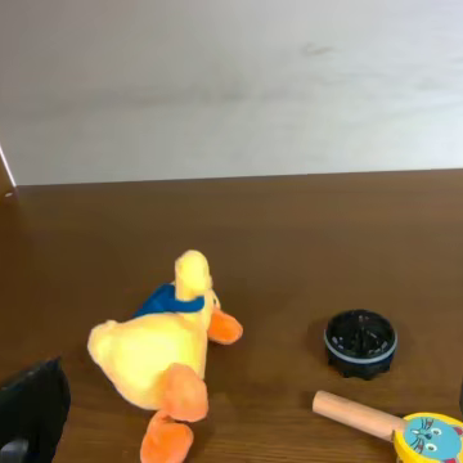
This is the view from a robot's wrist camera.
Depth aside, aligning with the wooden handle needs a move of 60mm to the right and 145mm down.
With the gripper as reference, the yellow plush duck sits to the left.
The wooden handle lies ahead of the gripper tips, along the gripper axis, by 110mm.
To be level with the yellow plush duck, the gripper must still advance 135mm.
